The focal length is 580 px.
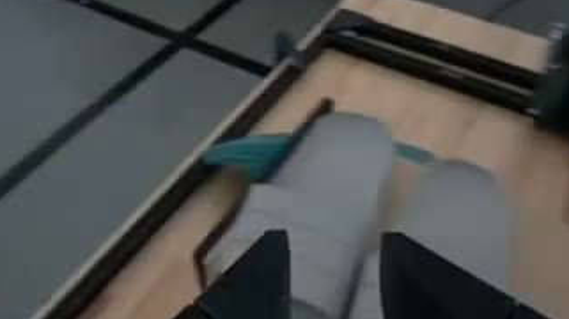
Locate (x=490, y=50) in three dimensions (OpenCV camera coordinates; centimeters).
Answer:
(31.2, -16.5, 87.1)

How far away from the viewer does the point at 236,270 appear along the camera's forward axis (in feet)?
0.286

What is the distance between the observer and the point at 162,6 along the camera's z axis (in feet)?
8.484

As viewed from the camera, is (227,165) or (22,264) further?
(22,264)

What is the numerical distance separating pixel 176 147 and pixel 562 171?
145.1 centimetres

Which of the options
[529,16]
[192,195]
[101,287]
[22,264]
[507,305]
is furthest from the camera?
[529,16]

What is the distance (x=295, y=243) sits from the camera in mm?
398

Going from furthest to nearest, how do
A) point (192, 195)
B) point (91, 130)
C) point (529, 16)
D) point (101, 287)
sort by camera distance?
1. point (529, 16)
2. point (91, 130)
3. point (192, 195)
4. point (101, 287)

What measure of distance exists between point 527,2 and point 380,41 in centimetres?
192.8

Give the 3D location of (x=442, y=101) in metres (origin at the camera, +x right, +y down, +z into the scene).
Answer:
(0.219, -0.080, 0.797)

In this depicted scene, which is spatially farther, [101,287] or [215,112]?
[215,112]

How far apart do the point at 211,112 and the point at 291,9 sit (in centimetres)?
72.9

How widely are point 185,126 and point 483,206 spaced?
1.672 m

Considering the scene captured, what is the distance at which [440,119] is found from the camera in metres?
0.775

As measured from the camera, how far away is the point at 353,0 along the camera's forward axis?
0.970 m

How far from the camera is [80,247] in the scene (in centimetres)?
169.1

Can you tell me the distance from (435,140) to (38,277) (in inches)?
51.25

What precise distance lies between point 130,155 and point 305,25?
3.185 ft

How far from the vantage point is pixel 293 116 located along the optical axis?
0.785 m

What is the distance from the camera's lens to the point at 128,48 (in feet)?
7.762

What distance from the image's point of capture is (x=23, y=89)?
2194 millimetres

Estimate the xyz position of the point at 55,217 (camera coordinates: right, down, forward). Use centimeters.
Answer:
(-70.7, 17.8, 176.7)

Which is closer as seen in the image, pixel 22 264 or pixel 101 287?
pixel 101 287
